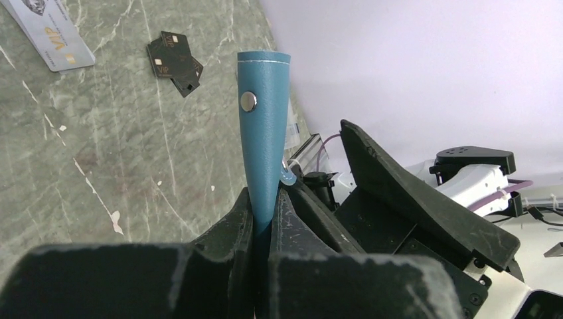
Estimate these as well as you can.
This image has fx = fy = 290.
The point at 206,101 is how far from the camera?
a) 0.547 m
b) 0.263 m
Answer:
a
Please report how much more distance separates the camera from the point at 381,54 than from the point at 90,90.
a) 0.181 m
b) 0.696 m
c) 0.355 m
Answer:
c
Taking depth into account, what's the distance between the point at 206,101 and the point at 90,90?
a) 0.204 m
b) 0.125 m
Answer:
a
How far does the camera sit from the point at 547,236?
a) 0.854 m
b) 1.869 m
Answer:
a
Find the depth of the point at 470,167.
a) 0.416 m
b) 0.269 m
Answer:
a
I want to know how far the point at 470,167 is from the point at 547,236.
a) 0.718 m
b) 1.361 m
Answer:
a
